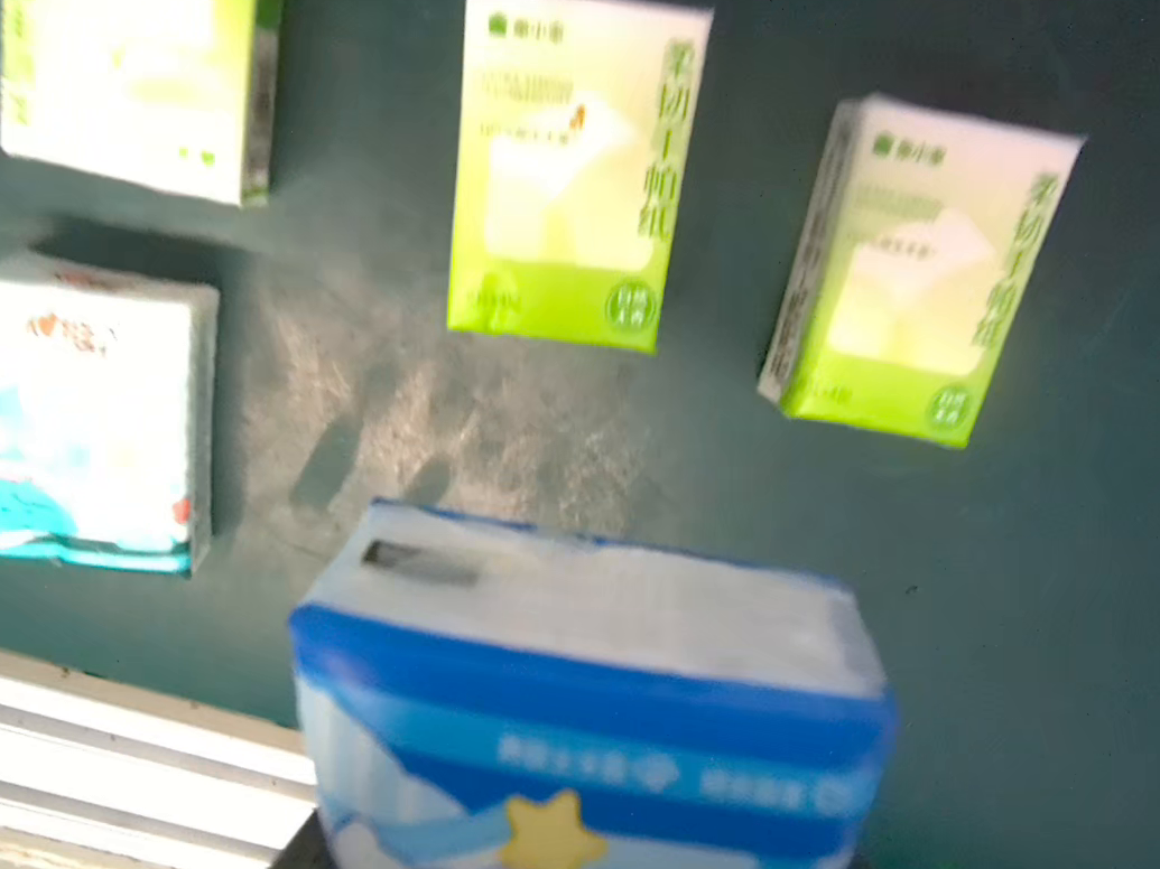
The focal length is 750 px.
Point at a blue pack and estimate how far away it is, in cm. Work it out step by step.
Position in the image: (581, 672)
Endpoints: (317, 815), (868, 815)
Size in pixels = 868 - 317 = 551 px
Actual size: about 5.4 cm
Depth = focal length * actual size / size in pixels = 750 * 5.4 / 551 = 7.4 cm
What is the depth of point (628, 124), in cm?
17.1
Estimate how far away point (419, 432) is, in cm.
21.8
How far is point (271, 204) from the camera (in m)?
0.198
